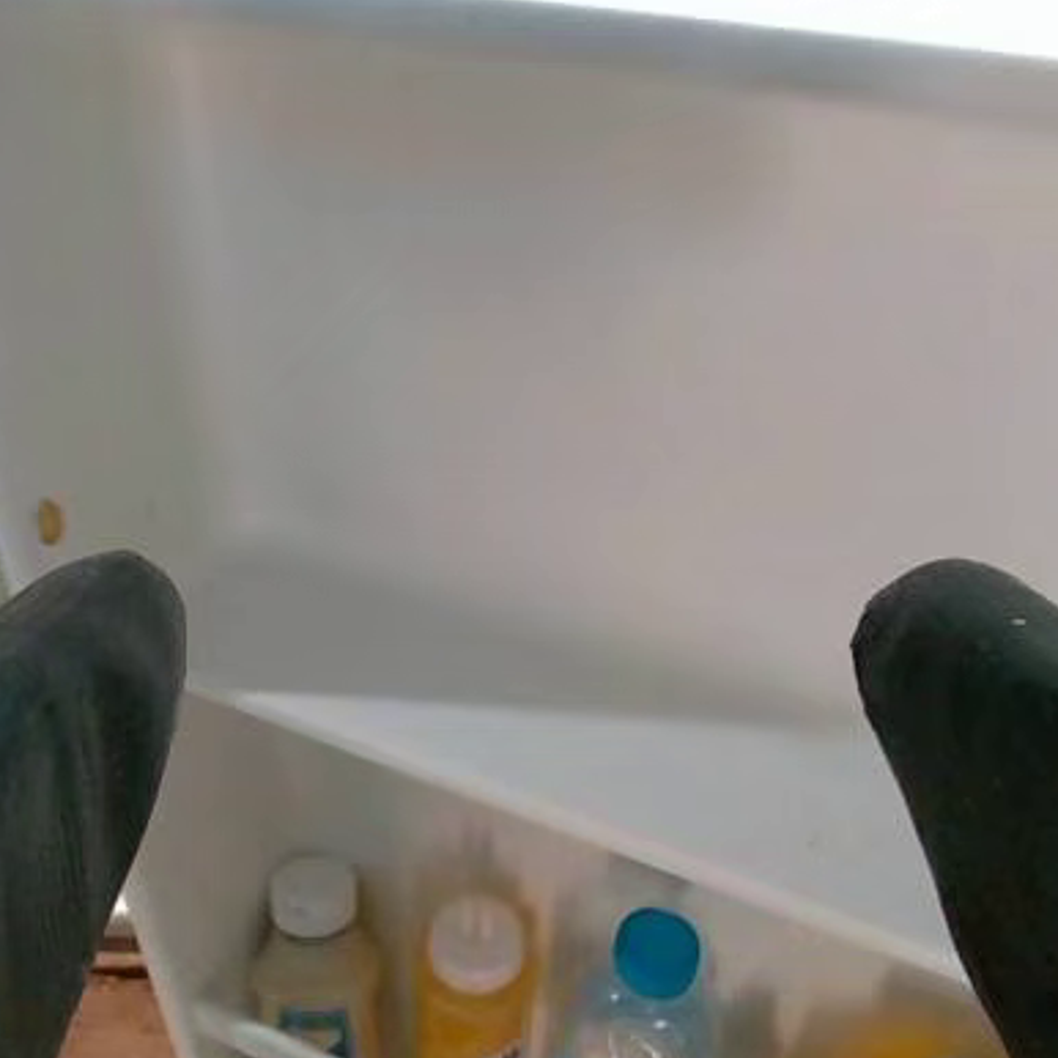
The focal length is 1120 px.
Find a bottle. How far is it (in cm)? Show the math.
Position in the image: (472, 1007)
Opposite edges: (416, 1006), (528, 1016)
Size in the image = sqrt((528 - 416)^2 + (1016 - 1006)^2) = 112 px
True size: about 4.7 cm
Depth = focal length * true size / size in the image = 1120 * 4.7 / 112 = 47.0 cm
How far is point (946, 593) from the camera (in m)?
0.09
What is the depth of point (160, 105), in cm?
28.7
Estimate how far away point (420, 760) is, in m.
0.33
